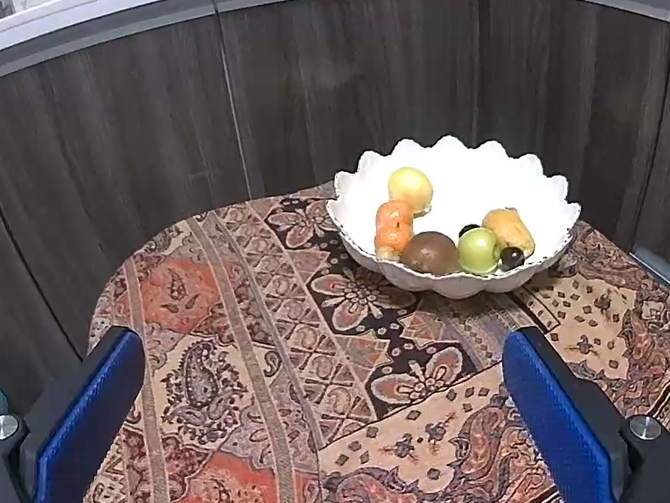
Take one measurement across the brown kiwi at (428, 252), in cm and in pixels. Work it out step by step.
True size ≈ 5.7 cm
Opposite edges: (404, 247), (458, 258)
Apparent size = √((458 - 404)² + (258 - 247)²) = 55 px
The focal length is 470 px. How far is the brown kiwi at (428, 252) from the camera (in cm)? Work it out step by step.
Distance = focal length × true size / apparent size = 470 × 5.7 / 55 = 48.7 cm
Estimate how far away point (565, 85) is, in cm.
60.2
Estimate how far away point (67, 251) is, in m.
0.668
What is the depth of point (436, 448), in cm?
32.2
